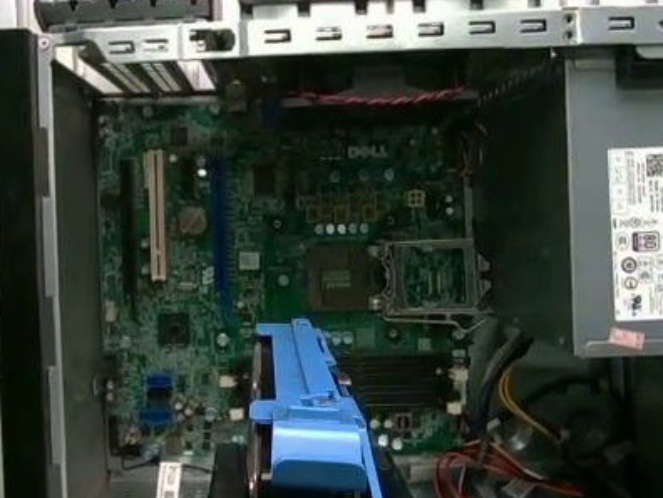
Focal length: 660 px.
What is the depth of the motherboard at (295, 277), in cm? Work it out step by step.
Real span ≈ 24.4 cm
Edges: (103, 280), (478, 275)
Span in the image = √((478 − 103)² + (280 − 275)²) = 375 px
Depth = focal length × real span / span in the image = 660 × 24.4 / 375 = 42.9 cm
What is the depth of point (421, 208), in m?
0.44
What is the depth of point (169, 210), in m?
0.44
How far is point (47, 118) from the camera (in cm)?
29.4
